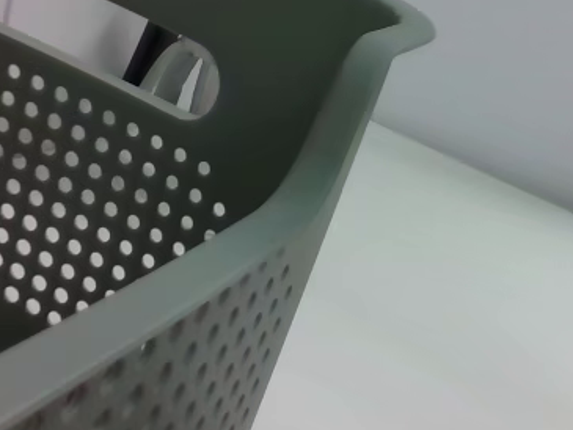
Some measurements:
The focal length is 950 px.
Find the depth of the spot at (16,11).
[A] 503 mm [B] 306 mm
[A]
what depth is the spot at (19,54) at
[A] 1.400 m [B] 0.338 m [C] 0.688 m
[B]
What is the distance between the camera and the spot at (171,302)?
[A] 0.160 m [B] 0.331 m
[A]
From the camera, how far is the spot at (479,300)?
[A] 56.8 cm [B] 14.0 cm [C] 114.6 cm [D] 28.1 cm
[A]
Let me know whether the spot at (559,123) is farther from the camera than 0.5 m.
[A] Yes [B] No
[A]
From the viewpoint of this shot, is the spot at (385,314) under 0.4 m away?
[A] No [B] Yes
[A]
